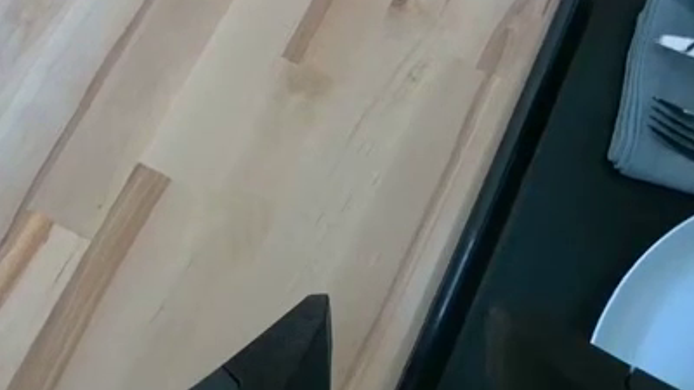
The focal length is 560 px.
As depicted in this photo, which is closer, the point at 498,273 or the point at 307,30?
the point at 498,273

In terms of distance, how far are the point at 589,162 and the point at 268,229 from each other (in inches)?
7.64

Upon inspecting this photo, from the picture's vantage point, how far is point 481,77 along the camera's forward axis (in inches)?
13.67

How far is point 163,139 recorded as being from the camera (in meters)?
0.337

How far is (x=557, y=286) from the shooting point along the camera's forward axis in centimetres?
31.6

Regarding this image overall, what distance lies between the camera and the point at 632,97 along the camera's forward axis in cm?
33.6

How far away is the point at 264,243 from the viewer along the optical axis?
0.323 m

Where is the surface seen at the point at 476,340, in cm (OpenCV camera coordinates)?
(7.2, 8.2, 30.9)

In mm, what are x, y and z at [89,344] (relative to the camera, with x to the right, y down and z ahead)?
(-143, 83, 309)

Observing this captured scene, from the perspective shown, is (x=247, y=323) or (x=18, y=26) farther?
(x=18, y=26)

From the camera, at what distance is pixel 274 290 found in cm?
31.6

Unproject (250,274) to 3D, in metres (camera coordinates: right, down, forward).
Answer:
(-0.054, 0.046, 0.318)

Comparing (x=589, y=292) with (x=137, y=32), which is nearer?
(x=589, y=292)

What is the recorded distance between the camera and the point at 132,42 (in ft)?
1.155

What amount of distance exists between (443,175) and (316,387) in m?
0.258

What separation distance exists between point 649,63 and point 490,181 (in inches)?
4.99

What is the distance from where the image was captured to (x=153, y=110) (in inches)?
13.46

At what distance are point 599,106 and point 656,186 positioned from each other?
0.058 metres

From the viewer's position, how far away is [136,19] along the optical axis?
0.356m

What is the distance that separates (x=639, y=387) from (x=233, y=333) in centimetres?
26.8

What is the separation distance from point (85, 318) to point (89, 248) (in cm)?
3.9
